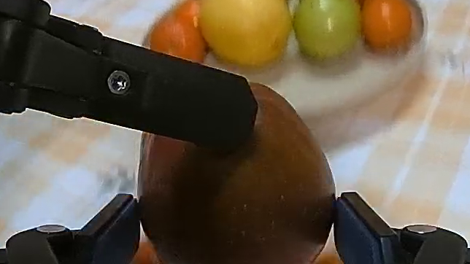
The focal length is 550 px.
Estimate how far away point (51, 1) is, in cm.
55.7
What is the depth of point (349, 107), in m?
0.30
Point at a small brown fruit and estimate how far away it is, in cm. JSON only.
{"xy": [235, 222], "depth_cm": 12.8}
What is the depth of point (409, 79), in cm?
33.9
